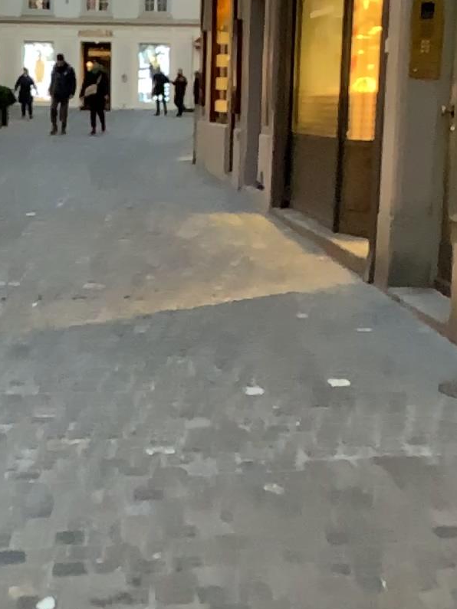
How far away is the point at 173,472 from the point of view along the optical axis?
12.9 feet

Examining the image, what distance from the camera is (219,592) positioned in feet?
9.93

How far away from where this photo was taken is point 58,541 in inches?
131

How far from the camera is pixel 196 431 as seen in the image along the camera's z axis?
14.4ft
